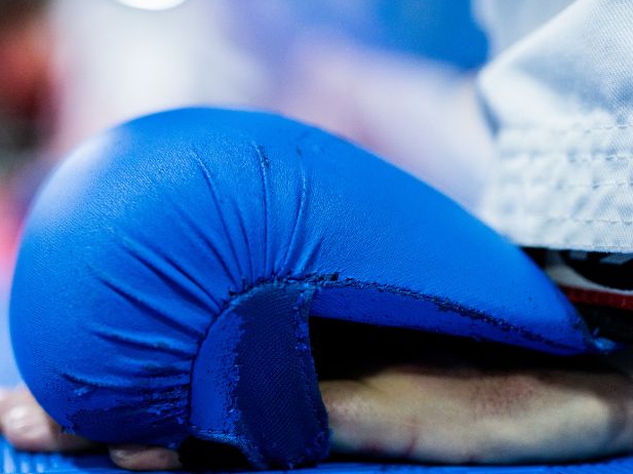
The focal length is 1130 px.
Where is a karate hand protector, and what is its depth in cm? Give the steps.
Position in the image: (244, 281)
Edge pixels: (14, 293), (531, 265)
Apparent size = sqrt((531 - 14)^2 + (293 - 265)^2) = 518 px
True size: about 15.0 cm
Depth = focal length * true size / apparent size = 1130 * 15.0 / 518 = 32.7 cm
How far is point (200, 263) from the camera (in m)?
0.32
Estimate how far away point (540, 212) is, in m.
0.38
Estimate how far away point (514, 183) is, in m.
0.39
